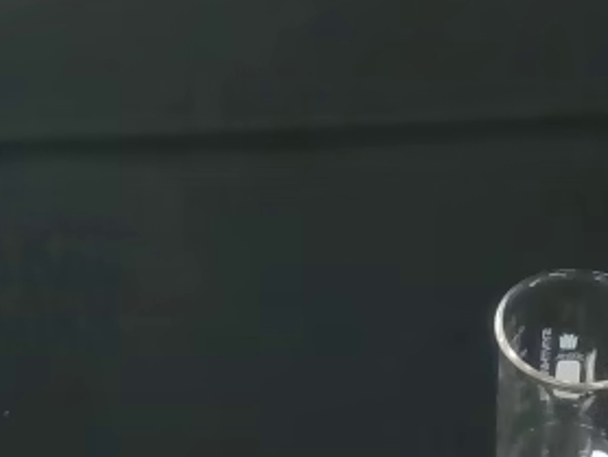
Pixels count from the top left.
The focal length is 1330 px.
Check whether the distance from the camera to the point at (475, 31) exceeds 160 centimeters. nope
What distance is the point at (560, 73) from the camera at? Round it. Tell me briefly. Depth: 83 centimeters.
please estimate depth for the point at (602, 315)
Round it. Tell me briefly. 57 centimeters or so.
Which one is closer to the lens, the point at (62, 276) or the point at (119, 27), in this image? Tell me briefly. Going with the point at (62, 276).
How far back from the lens is the point at (215, 22)? Round it. Tell me briefly. Maybe 89 centimeters.
Please report the distance between the lens and the point at (493, 427). Round it. Tell me briefly. Around 63 centimeters.
